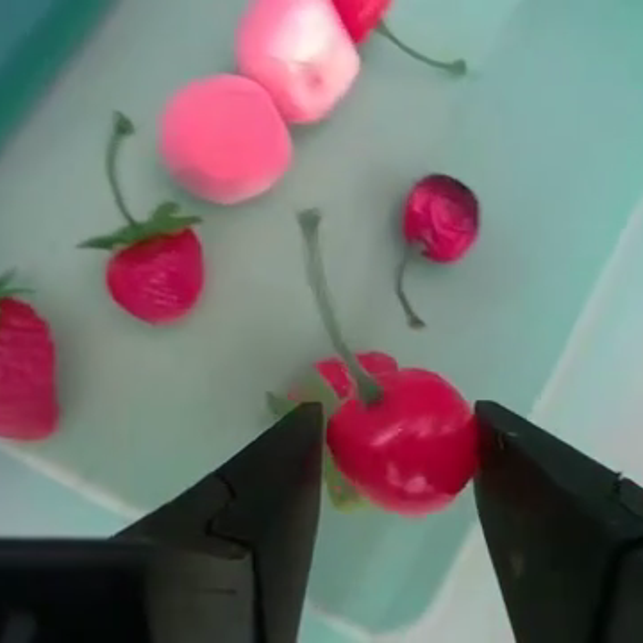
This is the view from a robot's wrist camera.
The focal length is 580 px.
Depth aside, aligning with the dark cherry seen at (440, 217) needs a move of 1.6 cm to the right and 2.9 cm up.
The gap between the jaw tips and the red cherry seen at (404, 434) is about 1.2 cm.
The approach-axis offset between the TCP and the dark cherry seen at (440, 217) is 6.7 cm.
